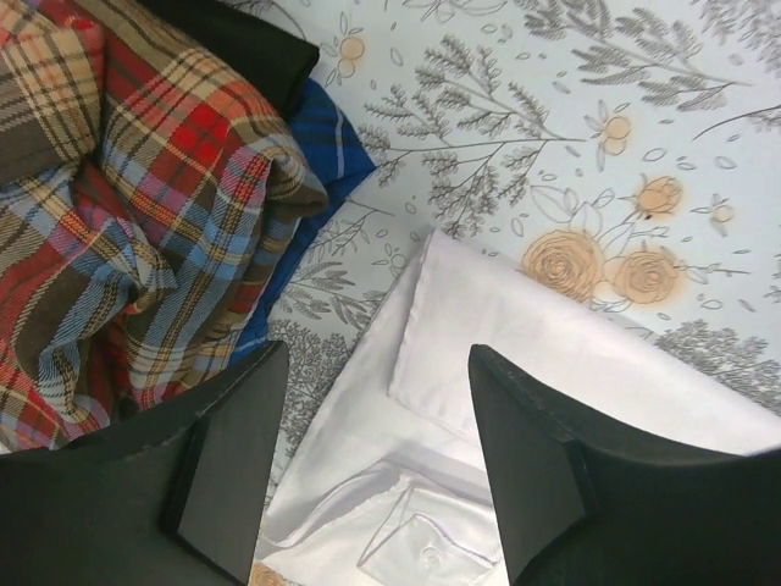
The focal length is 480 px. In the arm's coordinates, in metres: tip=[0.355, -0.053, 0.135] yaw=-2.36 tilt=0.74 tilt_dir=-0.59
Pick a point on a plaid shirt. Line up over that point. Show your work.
Plaid shirt: at (142, 244)
Spot straight below the gripper: (417, 299)
Offset right in the image ≈ -0.081 m
Offset up in the image ≈ 0.034 m
Image right, in the arm's axes = (cos(yaw), sin(yaw)) = (cos(-2.36), sin(-2.36)) = (-0.710, -0.704)
Image up, in the arm's axes = (-sin(yaw), cos(yaw)) = (0.704, -0.710)
Move = offset right * image right + offset up * image up = -0.081 * (-0.710, -0.704) + 0.034 * (0.704, -0.710) = (0.081, 0.033) m
Target = tip + move = (0.355, -0.053) + (0.081, 0.033) = (0.436, -0.020) m
Length of the move = sqrt(0.081^2 + 0.033^2) = 0.087 m
Already lined up (within 0.02 m)? 0.087 >= 0.02, so no
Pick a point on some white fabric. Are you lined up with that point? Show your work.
White fabric: at (472, 298)
Spot straight below the gripper: (417, 299)
Offset right in the image ≈ 0.029 m
Offset up in the image ≈ 0.001 m
Image right, in the arm's axes = (cos(yaw), sin(yaw)) = (cos(-2.36), sin(-2.36)) = (-0.710, -0.704)
Image up, in the arm's axes = (-sin(yaw), cos(yaw)) = (0.704, -0.710)
Move = offset right * image right + offset up * image up = 0.029 * (-0.710, -0.704) + 0.001 * (0.704, -0.710) = (-0.020, -0.021) m
Target = tip + move = (0.355, -0.053) + (-0.020, -0.021) = (0.335, -0.074) m
Length of the move = sqrt((-0.020)^2 + (-0.021)^2) = 0.029 m
Lined up (within 0.02 m)? 0.029 >= 0.02, so no
